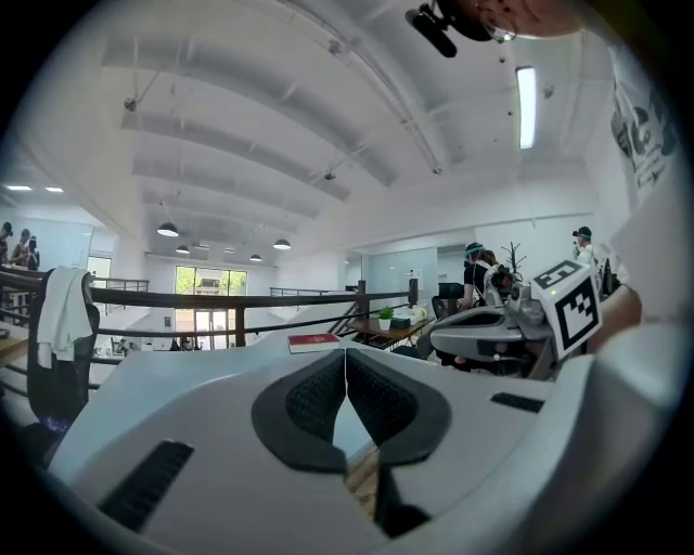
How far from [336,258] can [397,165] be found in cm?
319.5

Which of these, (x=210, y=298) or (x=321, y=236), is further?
(x=321, y=236)

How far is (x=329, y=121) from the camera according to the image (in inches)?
88.69

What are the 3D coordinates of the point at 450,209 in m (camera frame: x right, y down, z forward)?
(2.202, -1.331, 2.998)

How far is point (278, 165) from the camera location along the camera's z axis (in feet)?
10.735

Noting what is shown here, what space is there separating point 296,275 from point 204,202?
4.275m

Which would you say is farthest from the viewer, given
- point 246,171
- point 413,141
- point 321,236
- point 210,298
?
point 321,236

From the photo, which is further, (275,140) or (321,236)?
(321,236)

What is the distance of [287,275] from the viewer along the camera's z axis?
6.855 metres

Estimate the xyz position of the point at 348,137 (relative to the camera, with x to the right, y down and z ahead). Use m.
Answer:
(0.042, -2.611, 2.617)

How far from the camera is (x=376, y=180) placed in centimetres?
398.5

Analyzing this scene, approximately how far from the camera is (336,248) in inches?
202.06

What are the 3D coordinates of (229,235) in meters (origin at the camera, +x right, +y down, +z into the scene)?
(-4.698, -1.477, 5.668)

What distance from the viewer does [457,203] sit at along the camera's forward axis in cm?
289.8

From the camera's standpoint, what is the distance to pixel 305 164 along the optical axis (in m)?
3.480

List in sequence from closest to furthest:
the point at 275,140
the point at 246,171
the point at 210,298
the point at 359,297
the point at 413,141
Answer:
the point at 210,298, the point at 359,297, the point at 413,141, the point at 275,140, the point at 246,171

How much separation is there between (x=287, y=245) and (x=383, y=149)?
3.778 m

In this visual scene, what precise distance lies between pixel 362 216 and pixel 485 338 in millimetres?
4740

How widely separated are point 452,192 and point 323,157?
116.63 inches

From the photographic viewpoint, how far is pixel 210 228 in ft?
15.926

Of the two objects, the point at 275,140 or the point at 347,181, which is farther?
the point at 347,181

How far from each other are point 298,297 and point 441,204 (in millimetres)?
3504

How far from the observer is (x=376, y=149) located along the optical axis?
2901 millimetres
